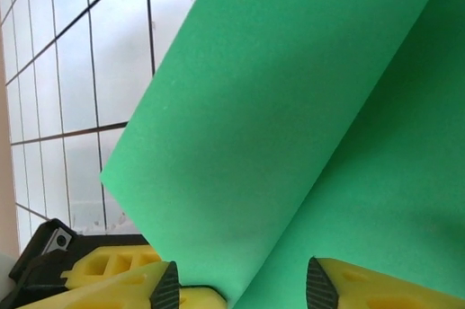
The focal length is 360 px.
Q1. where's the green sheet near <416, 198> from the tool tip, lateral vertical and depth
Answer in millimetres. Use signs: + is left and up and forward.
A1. -53, 11, 21

